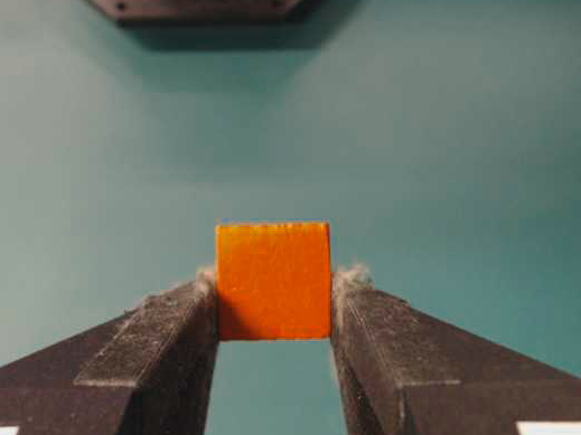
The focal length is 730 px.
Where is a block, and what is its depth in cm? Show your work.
Position in the image: (274, 265)
Opposite edges: (272, 224), (275, 338)
Size in the image = sqrt((275 - 272)^2 + (338 - 224)^2) = 114 px
Real size ≈ 2.4 cm
Distance = focal length * real size / size in the image = 730 * 2.4 / 114 = 15.4 cm
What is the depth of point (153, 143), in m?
0.356
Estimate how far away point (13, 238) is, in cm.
33.4
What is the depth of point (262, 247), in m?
0.156
